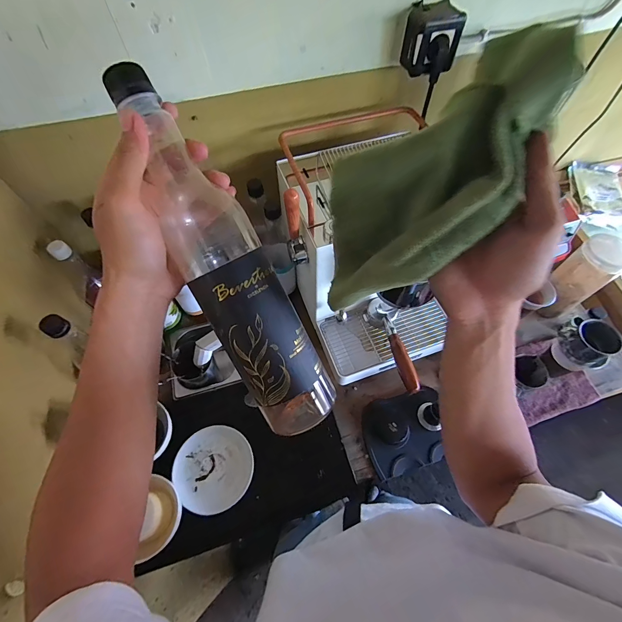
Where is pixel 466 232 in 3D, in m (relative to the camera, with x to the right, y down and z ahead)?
(0.104, -0.052, 0.213)

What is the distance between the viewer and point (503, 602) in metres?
0.231

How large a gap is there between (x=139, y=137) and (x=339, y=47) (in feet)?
1.589

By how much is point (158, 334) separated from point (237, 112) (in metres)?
0.466

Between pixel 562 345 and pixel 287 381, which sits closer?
pixel 287 381

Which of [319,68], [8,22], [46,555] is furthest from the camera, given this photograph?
[319,68]

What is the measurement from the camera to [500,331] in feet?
0.839

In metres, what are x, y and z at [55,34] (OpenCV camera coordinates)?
(-0.339, -0.368, 0.423)

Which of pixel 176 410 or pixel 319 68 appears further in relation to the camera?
pixel 176 410

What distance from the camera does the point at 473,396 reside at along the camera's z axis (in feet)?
0.950

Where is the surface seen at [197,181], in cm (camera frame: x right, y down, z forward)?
(-8.8, -10.0, 24.5)

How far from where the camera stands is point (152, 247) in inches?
8.88

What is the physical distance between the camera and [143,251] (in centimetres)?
22.0

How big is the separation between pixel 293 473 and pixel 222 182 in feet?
1.833

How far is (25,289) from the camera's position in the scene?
1.677ft

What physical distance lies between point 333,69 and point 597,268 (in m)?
0.638

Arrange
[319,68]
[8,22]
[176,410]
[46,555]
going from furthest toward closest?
[176,410]
[319,68]
[8,22]
[46,555]

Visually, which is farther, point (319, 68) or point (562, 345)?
point (562, 345)

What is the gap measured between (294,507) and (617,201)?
3.786 feet

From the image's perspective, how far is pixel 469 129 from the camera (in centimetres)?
19.2

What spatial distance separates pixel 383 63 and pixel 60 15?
477 millimetres

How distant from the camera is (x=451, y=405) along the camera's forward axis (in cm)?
30.9

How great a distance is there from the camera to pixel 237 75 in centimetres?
51.3
